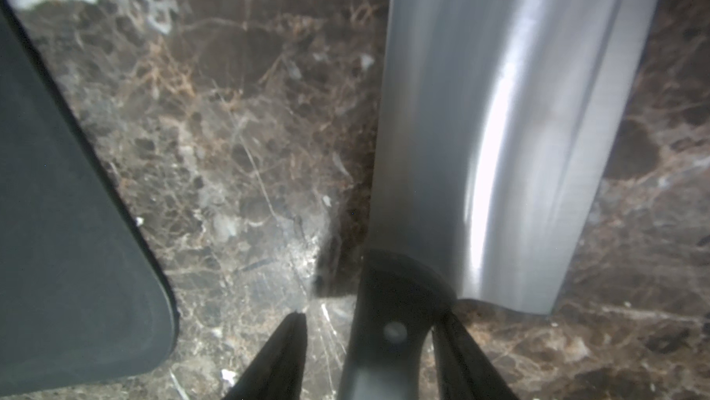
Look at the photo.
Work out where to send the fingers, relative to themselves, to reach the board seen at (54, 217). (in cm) 12.1 cm to the left, then 2.7 cm up, then 2.0 cm forward
